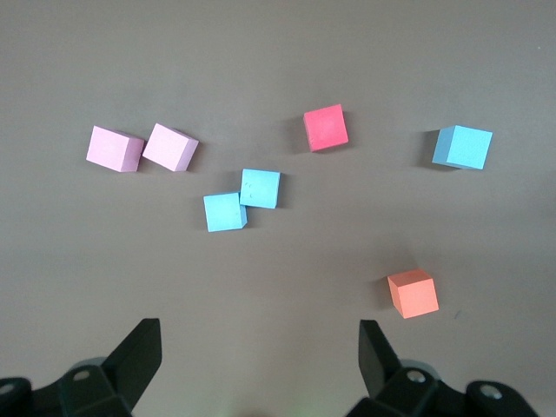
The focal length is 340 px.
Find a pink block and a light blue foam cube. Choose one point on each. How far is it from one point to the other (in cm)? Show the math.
Pink block: at (168, 148), depth ≈ 55.8 cm
Light blue foam cube: at (462, 147), depth ≈ 53.7 cm
Difference across the image ≈ 47.8 cm
Depth difference = 55.8 - 53.7 = 2.1 cm
Total distance = √(difference across the image² + depth difference²) = √(47.8² + 2.1²) = 47.8 cm
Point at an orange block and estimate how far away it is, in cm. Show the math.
Location: (412, 287)
Edge pixels: (408, 271), (418, 315)
Span in the image = √((418 - 408)² + (315 - 271)²) = 45 px
Actual span ≈ 7.8 cm
Distance = focal length · actual span / span in the image = 340 · 7.8 / 45 = 58.9 cm
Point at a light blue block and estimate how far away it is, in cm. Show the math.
Location: (259, 184)
Edge pixels: (241, 186), (277, 190)
Span in the image = √((277 - 241)² + (190 - 186)²) = 36 px
Actual span ≈ 6.0 cm
Distance = focal length · actual span / span in the image = 340 · 6.0 / 36 = 56.7 cm
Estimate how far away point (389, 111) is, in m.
0.596
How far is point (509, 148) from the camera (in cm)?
59.7
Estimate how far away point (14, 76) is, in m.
0.610
